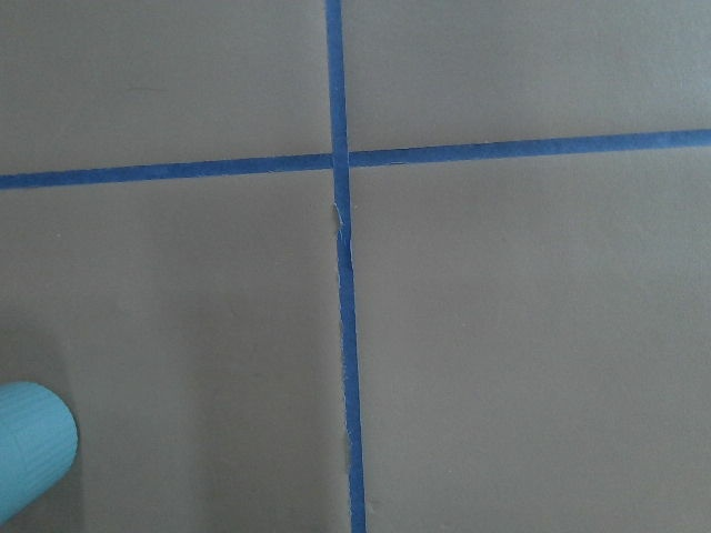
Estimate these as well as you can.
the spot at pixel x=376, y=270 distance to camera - 335 mm
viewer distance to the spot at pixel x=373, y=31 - 328 mm
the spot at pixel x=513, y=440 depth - 333 mm
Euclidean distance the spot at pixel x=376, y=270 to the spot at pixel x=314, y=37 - 156 mm
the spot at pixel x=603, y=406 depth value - 328 mm
